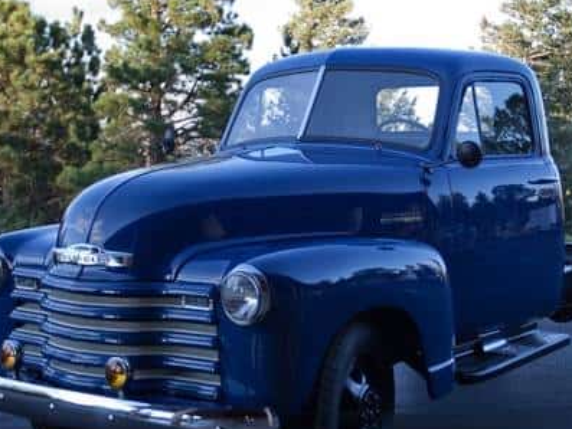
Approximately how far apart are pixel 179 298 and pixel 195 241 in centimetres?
30

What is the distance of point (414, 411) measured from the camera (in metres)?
7.08

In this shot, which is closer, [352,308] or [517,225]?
[352,308]

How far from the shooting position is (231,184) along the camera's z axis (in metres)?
5.06

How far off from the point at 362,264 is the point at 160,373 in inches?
38.1

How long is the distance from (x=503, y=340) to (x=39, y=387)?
2908 millimetres

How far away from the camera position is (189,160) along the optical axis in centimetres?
599

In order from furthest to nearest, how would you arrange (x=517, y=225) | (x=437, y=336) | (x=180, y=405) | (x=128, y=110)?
1. (x=128, y=110)
2. (x=517, y=225)
3. (x=437, y=336)
4. (x=180, y=405)

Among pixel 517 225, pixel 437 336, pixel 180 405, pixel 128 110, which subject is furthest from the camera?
pixel 128 110

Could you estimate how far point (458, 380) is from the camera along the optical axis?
5.68 m

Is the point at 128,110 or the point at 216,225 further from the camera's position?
the point at 128,110

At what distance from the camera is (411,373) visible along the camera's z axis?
8509mm

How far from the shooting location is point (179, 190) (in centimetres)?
493

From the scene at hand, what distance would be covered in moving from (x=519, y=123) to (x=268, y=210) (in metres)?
2.39

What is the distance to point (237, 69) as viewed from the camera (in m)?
37.9

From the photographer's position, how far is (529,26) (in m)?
53.1

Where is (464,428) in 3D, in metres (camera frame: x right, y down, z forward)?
(1.06, 1.27, 6.53)

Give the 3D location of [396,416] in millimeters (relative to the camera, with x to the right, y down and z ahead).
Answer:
(705, 1285, 6999)

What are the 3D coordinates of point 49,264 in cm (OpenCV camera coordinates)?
(-106, 23, 514)

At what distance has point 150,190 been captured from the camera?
16.2 feet

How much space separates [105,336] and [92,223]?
493mm

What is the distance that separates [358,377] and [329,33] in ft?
147

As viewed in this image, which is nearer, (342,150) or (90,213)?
(90,213)
